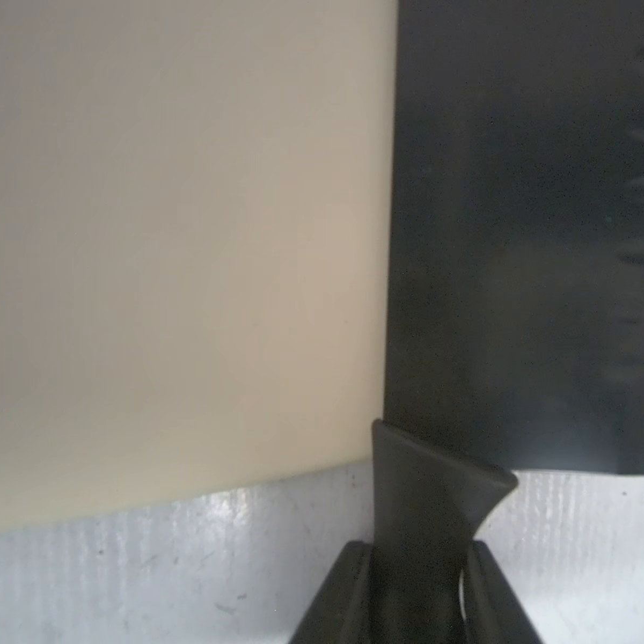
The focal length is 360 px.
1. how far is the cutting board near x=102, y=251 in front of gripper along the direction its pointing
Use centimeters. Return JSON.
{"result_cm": 1.4}
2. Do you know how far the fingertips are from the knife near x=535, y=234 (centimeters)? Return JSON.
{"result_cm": 8.2}
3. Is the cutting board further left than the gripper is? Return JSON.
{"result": true}
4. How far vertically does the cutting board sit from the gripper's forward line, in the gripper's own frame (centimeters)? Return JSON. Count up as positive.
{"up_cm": 6.6}
